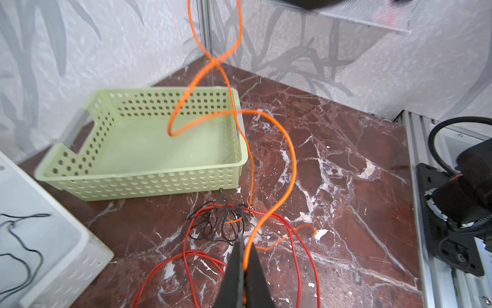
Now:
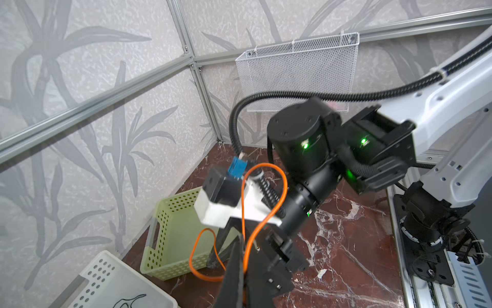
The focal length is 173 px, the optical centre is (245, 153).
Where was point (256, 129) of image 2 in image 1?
[260, 51]
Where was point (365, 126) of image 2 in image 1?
moved
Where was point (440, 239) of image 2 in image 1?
[474, 223]
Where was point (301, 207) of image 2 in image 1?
moved
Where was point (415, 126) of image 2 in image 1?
out of view
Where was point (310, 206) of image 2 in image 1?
moved
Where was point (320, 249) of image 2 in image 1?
[321, 205]
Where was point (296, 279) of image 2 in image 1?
[285, 235]
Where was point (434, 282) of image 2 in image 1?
[458, 270]
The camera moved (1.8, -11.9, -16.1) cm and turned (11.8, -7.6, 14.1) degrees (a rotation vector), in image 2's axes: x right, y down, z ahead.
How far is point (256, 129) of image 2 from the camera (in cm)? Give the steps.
Same point in image 1: (260, 51)
Lens distortion: small, but non-square pixels can throw off triangulation
Estimated depth ≈ 84.9 cm
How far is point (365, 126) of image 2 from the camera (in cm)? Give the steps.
Same point in image 1: it moved, so can't triangulate
Estimated depth ≈ 21.9 cm
